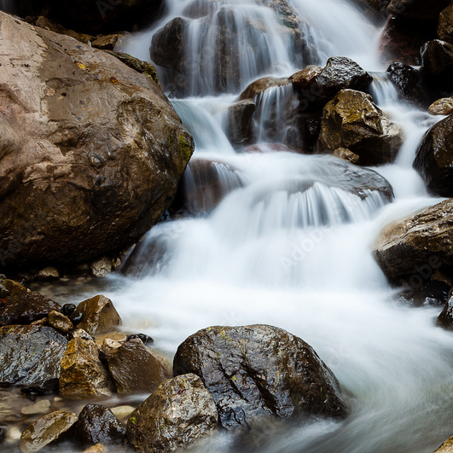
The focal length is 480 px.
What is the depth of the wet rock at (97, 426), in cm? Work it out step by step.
Opposite edges: (76, 430), (125, 430)
True size: about 30.2 cm
Apparent size = 125 - 76 = 49 px
Depth = focal length * true size / apparent size = 480 * 30.2 / 49 = 295.8 cm
